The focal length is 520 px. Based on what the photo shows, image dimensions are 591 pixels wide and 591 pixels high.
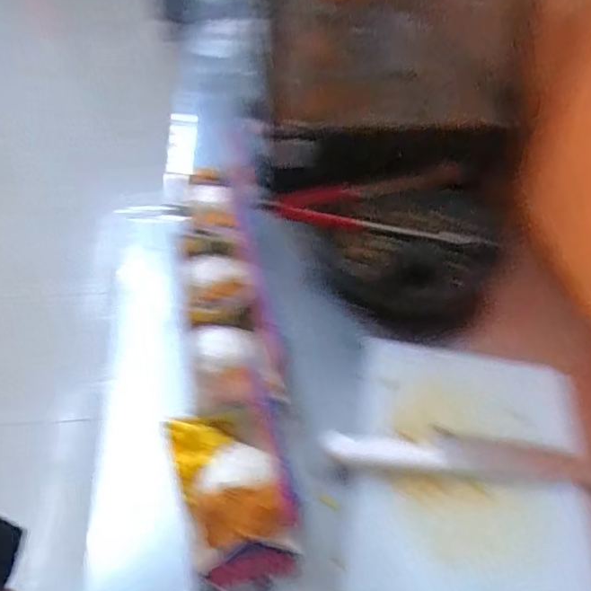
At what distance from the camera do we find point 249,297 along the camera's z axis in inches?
27.67

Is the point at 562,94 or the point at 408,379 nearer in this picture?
the point at 408,379

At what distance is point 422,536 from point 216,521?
224 millimetres

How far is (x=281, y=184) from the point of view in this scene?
0.912 m

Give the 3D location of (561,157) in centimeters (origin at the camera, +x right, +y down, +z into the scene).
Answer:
(42.0, -21.5, 87.0)

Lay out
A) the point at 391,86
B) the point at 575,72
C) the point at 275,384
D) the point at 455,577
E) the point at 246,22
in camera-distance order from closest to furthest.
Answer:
the point at 455,577 → the point at 275,384 → the point at 575,72 → the point at 391,86 → the point at 246,22

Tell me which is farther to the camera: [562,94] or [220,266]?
[562,94]

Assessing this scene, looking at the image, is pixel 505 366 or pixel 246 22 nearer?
pixel 505 366

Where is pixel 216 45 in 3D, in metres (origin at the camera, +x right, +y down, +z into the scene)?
(-0.230, -0.716, 1.554)

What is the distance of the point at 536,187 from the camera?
2.911 ft

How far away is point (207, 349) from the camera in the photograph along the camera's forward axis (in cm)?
67.2

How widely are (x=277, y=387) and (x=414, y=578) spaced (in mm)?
252

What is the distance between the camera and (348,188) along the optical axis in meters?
0.894

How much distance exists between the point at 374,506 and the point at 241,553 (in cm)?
16.5

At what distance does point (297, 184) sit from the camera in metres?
0.921

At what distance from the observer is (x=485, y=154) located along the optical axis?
3.021 feet

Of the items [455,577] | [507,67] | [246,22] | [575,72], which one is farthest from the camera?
[246,22]

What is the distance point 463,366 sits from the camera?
700mm

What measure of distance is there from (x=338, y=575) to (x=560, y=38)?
869mm

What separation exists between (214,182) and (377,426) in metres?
0.522

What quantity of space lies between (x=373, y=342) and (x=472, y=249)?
22.0 centimetres

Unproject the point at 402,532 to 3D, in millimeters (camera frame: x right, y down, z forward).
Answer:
(117, 259, 549)

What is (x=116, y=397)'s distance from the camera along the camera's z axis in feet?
5.513
